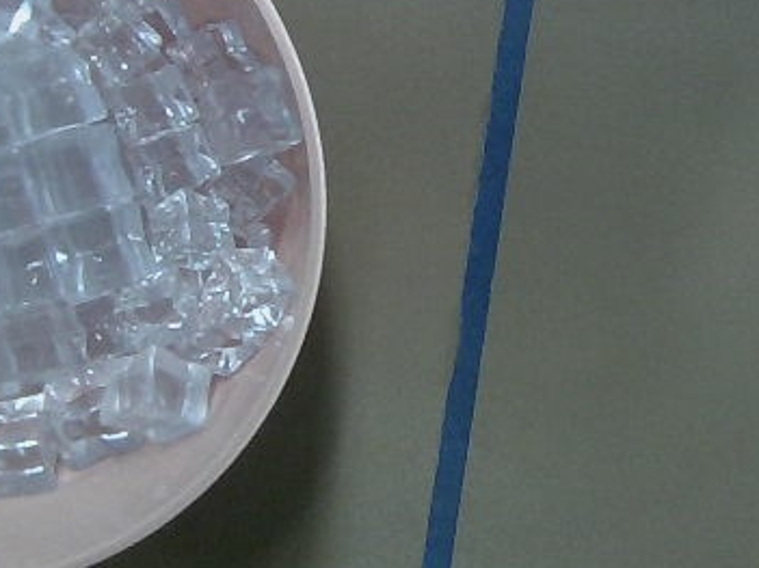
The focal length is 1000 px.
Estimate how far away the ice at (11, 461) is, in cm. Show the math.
Real span ≈ 2.9 cm
Endpoints: (0, 403), (19, 496)
Span in the image = √((19 - 0)² + (496 - 403)²) = 95 px
Depth = focal length × real span / span in the image = 1000 × 2.9 / 95 = 30.5 cm
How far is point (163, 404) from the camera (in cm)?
29.9
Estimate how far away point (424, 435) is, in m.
0.349
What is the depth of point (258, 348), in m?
0.299
